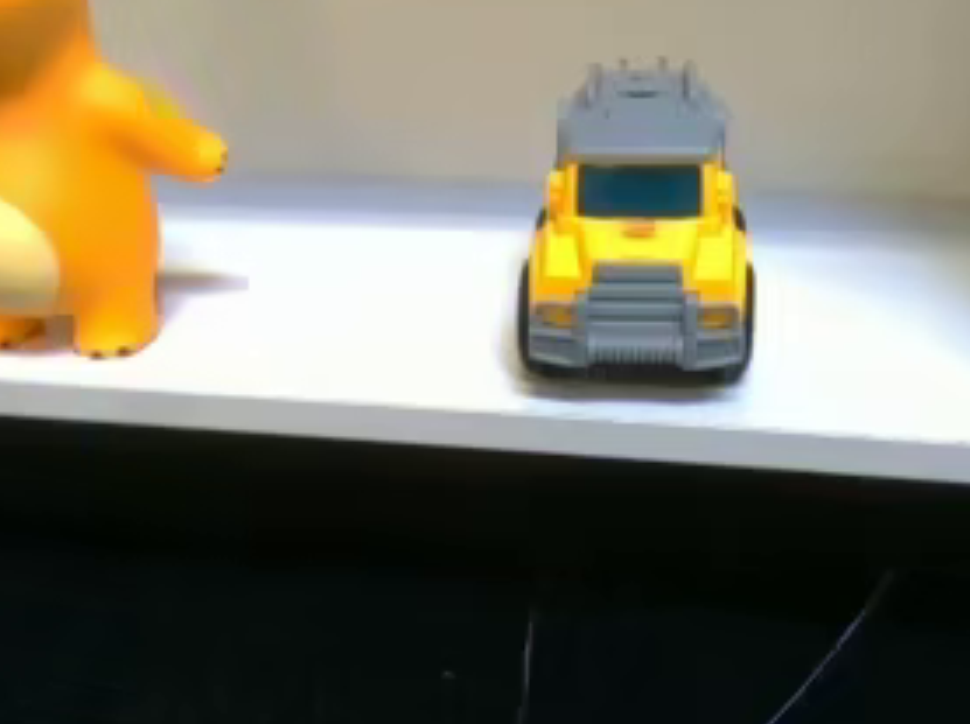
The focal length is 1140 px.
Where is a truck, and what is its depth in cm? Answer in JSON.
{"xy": [639, 229], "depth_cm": 28.4}
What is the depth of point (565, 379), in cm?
31.2
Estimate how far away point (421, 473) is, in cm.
44.7
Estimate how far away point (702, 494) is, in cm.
43.0
